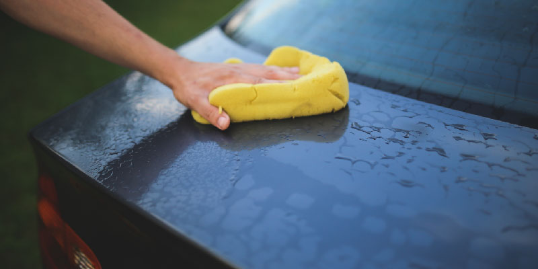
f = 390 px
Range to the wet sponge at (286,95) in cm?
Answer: 50.9 cm
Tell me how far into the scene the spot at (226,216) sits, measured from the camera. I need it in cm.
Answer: 37.6 cm
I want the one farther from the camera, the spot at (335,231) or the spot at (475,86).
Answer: the spot at (475,86)
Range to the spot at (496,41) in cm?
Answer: 54.0 cm
